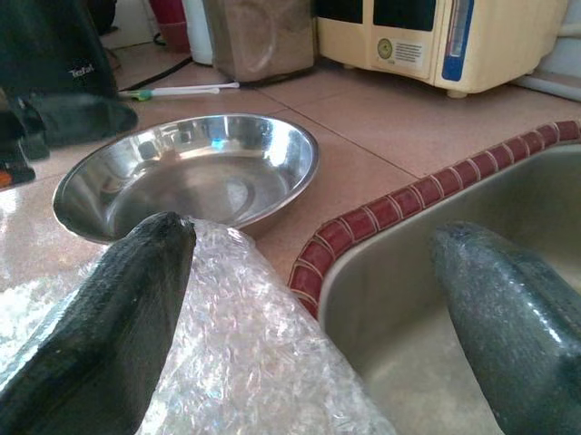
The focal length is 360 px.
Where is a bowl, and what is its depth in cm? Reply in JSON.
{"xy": [190, 167], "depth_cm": 29.8}
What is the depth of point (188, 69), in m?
0.551
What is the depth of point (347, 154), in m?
0.291
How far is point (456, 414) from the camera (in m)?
0.269
